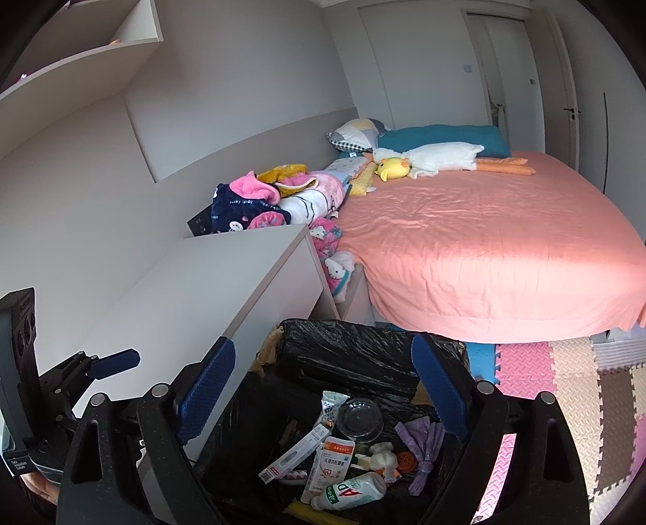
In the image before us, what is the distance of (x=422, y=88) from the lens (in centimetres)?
207.1

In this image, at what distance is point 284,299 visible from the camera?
18.40 inches

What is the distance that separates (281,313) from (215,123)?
868 mm

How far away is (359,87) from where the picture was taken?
7.470 ft

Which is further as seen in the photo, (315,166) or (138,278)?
(315,166)

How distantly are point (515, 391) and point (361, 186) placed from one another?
4.285 feet

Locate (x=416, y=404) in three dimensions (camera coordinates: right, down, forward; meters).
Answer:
(0.186, 0.269, 0.422)

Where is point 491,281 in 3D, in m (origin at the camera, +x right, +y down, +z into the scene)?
(0.588, 0.034, 0.723)

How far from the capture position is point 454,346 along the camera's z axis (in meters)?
0.289

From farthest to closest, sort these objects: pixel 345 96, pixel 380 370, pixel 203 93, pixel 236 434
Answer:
pixel 345 96, pixel 203 93, pixel 380 370, pixel 236 434

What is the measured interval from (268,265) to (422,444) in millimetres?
432

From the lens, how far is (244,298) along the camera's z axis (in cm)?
37.8

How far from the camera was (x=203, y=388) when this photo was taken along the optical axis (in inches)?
3.23

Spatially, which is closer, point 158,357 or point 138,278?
point 158,357

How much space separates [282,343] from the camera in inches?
17.11

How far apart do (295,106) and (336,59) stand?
1.452 m

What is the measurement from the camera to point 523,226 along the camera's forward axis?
0.733m

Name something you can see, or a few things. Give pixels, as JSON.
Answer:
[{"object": "floor mats", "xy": [573, 388]}]
